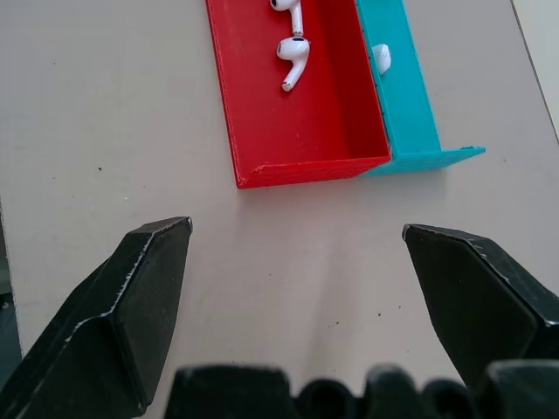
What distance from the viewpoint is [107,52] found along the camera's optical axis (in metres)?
0.163

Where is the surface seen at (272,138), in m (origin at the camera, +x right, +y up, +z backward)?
(-0.002, 0.037, -0.184)

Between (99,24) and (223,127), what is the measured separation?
76 mm

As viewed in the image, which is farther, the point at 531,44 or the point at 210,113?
the point at 531,44

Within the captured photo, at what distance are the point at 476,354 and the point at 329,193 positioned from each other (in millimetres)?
127

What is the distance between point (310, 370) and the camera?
6.54 inches

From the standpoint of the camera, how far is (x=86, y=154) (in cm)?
15.0

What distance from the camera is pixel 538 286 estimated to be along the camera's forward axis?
6.3 cm

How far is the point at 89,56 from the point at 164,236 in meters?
0.125

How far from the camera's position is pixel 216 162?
17.2 cm

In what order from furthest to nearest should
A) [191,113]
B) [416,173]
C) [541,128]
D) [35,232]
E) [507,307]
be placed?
[541,128] → [416,173] → [191,113] → [35,232] → [507,307]

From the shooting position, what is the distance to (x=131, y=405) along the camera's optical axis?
0.216 ft

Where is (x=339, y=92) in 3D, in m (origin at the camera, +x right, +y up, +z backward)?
(0.038, 0.069, -0.203)

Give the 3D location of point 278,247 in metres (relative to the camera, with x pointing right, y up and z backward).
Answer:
(0.001, -0.020, -0.174)

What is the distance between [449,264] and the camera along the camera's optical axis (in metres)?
0.080

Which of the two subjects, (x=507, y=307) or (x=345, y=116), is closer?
(x=507, y=307)

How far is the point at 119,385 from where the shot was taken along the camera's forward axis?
0.205 ft

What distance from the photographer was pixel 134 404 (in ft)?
0.218

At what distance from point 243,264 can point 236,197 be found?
0.109 feet

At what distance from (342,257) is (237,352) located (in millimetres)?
73

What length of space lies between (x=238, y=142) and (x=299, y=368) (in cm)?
11.5

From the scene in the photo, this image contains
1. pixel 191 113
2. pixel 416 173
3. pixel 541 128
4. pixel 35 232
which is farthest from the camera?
pixel 541 128

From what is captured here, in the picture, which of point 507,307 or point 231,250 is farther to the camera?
point 231,250
